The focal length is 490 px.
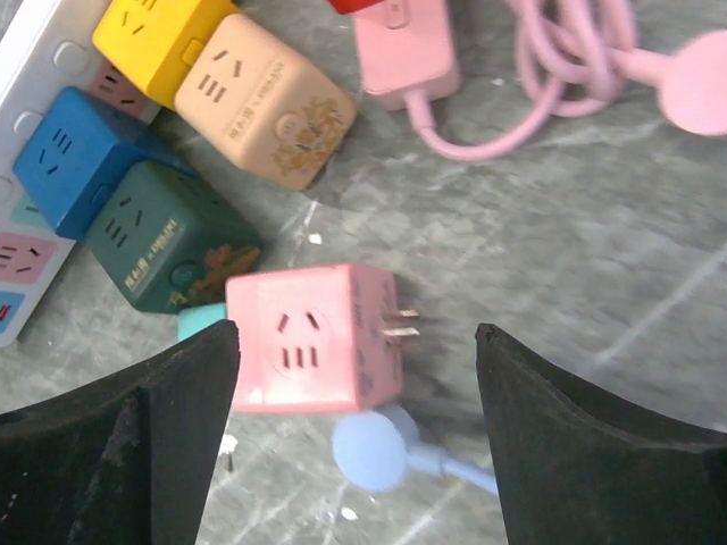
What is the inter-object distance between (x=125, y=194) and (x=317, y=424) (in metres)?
0.15

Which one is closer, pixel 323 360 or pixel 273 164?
pixel 323 360

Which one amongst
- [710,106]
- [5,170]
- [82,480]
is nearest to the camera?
[82,480]

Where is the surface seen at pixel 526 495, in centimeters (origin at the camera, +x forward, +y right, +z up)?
(9.7, 3.3, -4.4)

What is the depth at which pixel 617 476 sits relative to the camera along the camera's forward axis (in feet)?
0.20

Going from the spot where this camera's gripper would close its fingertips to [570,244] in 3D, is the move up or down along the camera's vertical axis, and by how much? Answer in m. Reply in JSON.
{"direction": "up", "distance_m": 0.031}

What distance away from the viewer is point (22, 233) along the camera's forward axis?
0.30m

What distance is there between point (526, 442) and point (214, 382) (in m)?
0.08

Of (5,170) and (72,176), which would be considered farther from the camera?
(5,170)

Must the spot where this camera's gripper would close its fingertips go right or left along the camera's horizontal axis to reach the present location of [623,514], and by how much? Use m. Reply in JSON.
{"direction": "right", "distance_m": 0.034}

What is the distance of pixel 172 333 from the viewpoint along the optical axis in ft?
0.98

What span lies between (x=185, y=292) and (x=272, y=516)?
0.421ft

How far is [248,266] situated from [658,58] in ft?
0.69

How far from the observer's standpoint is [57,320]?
33.5 centimetres

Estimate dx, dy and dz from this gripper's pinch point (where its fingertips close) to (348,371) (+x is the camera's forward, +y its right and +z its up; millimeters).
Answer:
(43, -4, -21)

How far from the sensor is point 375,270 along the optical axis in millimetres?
221

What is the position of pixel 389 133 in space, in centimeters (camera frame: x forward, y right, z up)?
(25.6, 1.3, 7.3)

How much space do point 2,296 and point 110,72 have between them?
15.9 centimetres

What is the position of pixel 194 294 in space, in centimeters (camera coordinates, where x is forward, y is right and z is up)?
(25.4, -8.6, -1.1)

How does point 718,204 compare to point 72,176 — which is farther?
point 72,176

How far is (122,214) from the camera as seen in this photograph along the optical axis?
24.1 centimetres

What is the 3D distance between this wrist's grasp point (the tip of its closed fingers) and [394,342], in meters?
0.09

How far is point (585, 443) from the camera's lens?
7.0 centimetres

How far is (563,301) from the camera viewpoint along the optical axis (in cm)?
22.0

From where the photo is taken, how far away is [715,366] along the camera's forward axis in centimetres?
19.7

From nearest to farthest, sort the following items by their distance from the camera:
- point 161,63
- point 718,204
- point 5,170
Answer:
point 718,204 → point 161,63 → point 5,170

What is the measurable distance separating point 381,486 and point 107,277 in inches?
8.86
